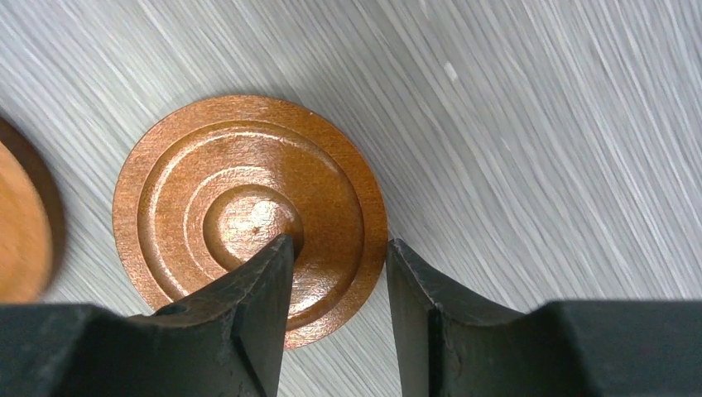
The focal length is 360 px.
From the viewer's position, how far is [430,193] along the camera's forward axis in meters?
0.15

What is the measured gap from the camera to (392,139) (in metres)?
0.14

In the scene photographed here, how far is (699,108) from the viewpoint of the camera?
0.463ft

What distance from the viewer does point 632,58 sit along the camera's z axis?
5.36 inches

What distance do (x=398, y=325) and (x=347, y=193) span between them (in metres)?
0.05

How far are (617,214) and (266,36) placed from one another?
16.3 cm

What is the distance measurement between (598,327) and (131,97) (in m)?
0.16

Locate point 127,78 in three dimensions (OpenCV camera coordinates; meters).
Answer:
(-0.086, -0.049, 0.138)

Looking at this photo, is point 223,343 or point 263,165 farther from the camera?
point 263,165

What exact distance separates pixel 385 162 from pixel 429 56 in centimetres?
4.4

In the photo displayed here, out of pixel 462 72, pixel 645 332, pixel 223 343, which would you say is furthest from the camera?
pixel 462 72

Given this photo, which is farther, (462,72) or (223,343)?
(462,72)

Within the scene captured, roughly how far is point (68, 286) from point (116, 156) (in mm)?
68

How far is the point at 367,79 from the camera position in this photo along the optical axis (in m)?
0.14

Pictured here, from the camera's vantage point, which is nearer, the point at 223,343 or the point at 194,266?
the point at 223,343

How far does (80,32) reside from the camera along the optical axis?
134 mm

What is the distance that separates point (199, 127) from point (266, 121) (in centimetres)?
2.6

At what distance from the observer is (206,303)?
7.9cm

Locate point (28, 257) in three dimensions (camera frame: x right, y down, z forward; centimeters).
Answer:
(-13.3, 2.3, 14.8)

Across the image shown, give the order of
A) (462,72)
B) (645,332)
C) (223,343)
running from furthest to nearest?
(462,72) > (223,343) > (645,332)

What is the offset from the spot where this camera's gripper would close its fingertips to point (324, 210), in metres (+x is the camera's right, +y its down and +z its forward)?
(-0.006, -0.015, -0.006)

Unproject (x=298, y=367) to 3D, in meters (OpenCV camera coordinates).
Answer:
(-0.023, 0.080, 0.173)

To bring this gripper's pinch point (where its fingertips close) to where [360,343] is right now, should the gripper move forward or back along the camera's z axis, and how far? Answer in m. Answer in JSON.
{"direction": "forward", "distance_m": 0.020}

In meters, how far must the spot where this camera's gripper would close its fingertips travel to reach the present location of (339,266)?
0.009

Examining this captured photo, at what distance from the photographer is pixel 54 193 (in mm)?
148

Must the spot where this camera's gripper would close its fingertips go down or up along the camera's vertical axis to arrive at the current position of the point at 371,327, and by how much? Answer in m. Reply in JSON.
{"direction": "down", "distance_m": 0.040}

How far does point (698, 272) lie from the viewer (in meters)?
0.16
